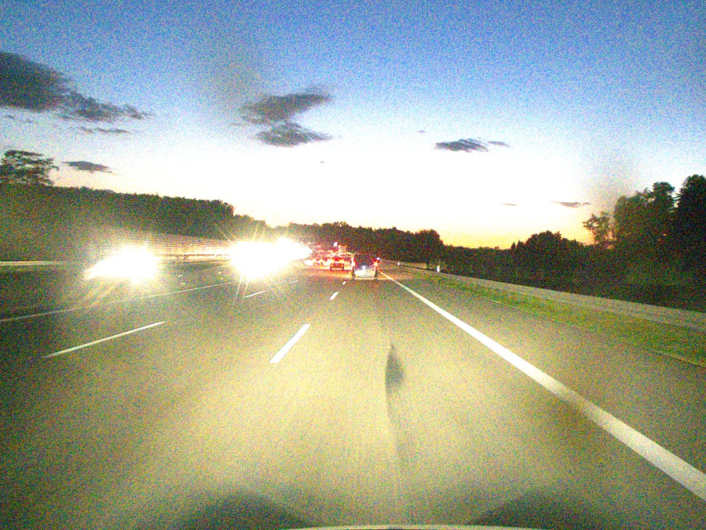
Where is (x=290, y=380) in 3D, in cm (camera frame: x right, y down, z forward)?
(-82, 142, 933)

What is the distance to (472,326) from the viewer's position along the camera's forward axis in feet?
56.7

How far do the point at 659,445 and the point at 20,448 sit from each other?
5.32 m

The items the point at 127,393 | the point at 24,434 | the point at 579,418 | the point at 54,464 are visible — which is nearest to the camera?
the point at 54,464

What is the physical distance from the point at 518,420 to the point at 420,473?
2.05 metres

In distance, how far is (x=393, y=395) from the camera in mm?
8328

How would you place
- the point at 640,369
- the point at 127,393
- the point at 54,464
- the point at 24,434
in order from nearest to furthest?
the point at 54,464
the point at 24,434
the point at 127,393
the point at 640,369

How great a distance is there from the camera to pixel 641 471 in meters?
5.32

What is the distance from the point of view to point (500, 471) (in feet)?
17.3

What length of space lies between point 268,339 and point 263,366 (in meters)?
3.48

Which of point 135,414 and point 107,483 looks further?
point 135,414

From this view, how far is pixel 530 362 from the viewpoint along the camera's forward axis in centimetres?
1121

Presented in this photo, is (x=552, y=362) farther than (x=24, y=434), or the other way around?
(x=552, y=362)

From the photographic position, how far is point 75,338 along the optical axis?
13.6m

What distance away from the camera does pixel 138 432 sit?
6.44m

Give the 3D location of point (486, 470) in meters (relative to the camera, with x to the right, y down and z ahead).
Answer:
(1.00, 1.46, 5.28)

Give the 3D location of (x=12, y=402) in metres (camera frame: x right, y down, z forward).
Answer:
(-3.58, 1.37, 7.68)

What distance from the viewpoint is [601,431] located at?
662cm

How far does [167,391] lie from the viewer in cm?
838

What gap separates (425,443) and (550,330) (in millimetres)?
11300

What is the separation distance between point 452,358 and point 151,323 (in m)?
7.99

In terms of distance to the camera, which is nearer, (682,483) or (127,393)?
(682,483)

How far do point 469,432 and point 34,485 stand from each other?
3576 mm
